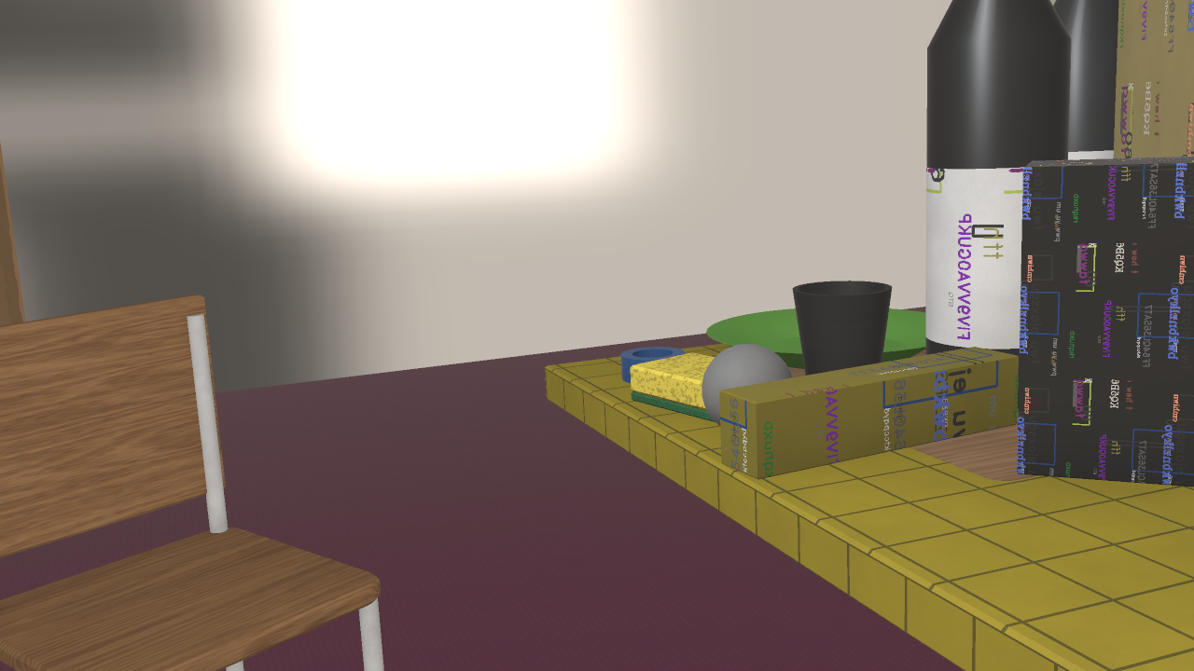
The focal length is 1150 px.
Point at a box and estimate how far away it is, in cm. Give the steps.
Position in the image: (866, 410)
Opposite edges: (862, 366), (877, 453)
Size in pixels = √((877 - 862)² + (453 - 366)²) = 88 px
Actual size ≈ 5.1 cm
Distance = focal length · actual size / size in pixels = 1150 · 5.1 / 88 = 66.6 cm
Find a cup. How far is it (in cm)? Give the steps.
Position in the image: (841, 323)
Opposite edges: (798, 330), (887, 317)
Size in pixels = √((887 - 798)² + (330 - 317)²) = 90 px
Actual size ≈ 5.9 cm
Distance = focal length · actual size / size in pixels = 1150 · 5.9 / 90 = 75.4 cm
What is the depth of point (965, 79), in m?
0.719
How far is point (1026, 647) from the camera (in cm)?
42.9
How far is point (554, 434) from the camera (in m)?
4.091
